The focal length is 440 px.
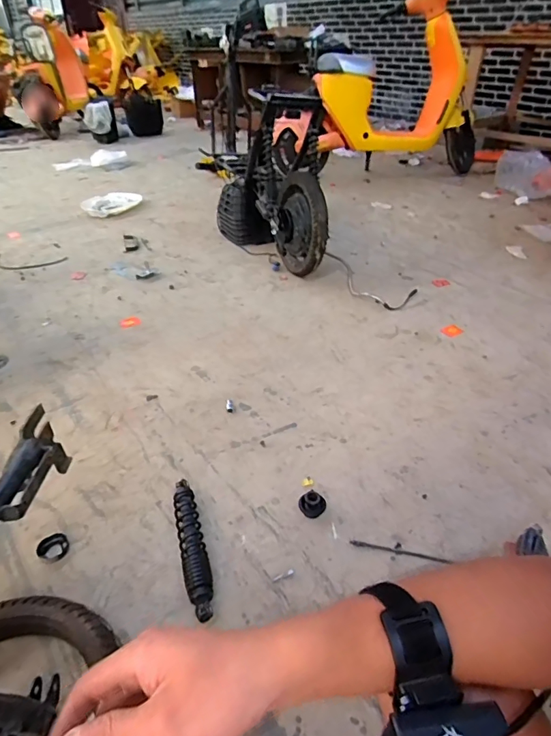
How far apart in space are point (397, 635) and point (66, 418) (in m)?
1.08

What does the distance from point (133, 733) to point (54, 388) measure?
116.0 cm

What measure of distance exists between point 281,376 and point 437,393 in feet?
1.45

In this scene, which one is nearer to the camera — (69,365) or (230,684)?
(230,684)

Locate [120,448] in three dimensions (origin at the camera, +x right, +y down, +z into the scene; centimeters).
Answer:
(-36.9, 19.2, 105.5)

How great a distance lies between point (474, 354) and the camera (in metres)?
1.40

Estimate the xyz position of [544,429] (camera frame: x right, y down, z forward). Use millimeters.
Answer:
(685, 157, 1129)

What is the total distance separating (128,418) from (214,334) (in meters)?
0.43

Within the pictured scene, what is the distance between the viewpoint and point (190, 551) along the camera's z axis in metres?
0.81

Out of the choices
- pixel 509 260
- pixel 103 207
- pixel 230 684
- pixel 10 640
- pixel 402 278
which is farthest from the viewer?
pixel 103 207

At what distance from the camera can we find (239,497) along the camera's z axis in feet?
3.09

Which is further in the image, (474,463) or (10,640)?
(474,463)

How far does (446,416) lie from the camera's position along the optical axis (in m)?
1.17

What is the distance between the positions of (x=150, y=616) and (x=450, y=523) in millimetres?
588

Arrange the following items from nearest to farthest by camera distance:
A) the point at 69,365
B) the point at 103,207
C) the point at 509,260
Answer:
the point at 69,365 < the point at 509,260 < the point at 103,207

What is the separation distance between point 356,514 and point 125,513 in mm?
474

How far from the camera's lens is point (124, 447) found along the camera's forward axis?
3.466 ft

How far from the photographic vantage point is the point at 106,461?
1026 millimetres

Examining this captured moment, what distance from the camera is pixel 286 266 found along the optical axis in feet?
5.99

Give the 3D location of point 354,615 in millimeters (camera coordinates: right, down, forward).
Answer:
(48, 152, 272)

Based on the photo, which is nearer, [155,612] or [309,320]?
[155,612]

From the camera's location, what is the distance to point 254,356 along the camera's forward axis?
135.6cm

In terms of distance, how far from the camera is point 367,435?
3.573 feet
